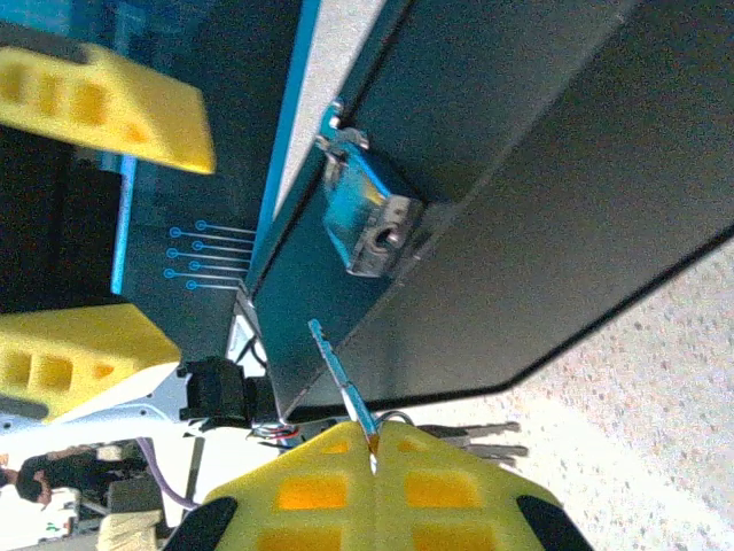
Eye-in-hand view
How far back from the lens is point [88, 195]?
approx. 17.4 cm
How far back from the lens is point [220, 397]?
approx. 50.1 cm
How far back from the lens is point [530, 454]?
approx. 29.7 cm
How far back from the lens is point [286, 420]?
approx. 21.3 cm
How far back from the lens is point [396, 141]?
approx. 14.8 cm
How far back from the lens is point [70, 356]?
approx. 12.7 cm
